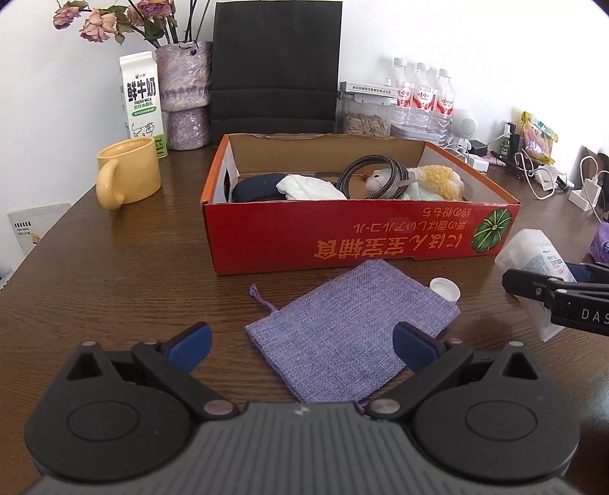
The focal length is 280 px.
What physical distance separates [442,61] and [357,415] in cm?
80.2

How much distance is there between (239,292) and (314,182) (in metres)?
0.155

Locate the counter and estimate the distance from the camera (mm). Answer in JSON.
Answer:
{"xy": [113, 286], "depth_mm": 223}

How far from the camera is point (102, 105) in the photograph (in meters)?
0.531

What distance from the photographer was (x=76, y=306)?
0.197 m

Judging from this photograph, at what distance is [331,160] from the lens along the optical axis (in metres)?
0.422

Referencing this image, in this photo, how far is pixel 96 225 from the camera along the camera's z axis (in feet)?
1.001

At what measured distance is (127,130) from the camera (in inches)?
18.18

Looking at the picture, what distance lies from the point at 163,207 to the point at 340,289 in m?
0.263

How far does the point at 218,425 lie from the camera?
0.167 ft

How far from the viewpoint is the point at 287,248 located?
231 mm

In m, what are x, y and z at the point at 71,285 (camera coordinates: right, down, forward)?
(-0.235, 0.031, 0.217)

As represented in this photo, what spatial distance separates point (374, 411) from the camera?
5.7 cm

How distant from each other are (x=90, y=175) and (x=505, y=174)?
1167 millimetres

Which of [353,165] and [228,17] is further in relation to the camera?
[228,17]

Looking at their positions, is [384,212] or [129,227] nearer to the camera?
[384,212]

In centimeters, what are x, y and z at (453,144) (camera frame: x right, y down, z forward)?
(40.2, -29.3, 64.4)

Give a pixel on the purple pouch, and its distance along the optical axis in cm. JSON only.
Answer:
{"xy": [351, 329], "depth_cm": 19.0}

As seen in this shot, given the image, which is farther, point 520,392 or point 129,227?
point 129,227
